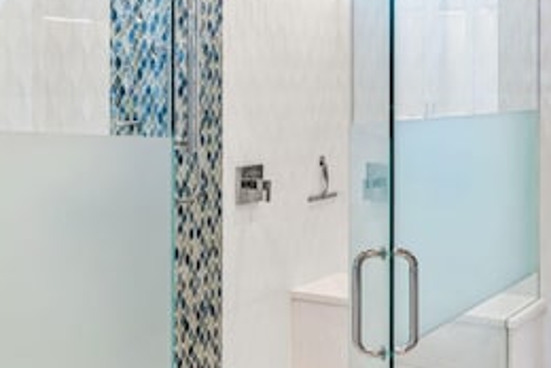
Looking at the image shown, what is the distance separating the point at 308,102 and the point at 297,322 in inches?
35.2

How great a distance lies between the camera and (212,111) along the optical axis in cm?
335

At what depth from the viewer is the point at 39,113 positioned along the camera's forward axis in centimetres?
193

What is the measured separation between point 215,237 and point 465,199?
104cm

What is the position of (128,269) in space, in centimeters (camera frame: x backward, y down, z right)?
(-171, 15, -27)

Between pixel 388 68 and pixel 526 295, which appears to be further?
pixel 526 295

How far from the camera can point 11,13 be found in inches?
78.4

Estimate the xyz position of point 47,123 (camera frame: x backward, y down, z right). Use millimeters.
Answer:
(-1911, -128, -466)

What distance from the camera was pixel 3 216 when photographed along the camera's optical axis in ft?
6.54

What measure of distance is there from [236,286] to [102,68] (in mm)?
1747

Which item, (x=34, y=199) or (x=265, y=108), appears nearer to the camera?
(x=34, y=199)

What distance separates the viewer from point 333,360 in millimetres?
3599

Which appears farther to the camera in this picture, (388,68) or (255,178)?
(255,178)

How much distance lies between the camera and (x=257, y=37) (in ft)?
11.4

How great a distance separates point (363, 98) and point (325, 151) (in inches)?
73.1

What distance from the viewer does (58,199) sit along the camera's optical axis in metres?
1.85

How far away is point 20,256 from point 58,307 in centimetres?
16

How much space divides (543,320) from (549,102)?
2.86 feet

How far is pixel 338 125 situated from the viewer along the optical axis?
3.87 meters

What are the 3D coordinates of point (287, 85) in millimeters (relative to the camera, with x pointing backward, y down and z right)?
(-3636, -401, 49)

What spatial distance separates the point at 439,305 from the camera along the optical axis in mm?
2595
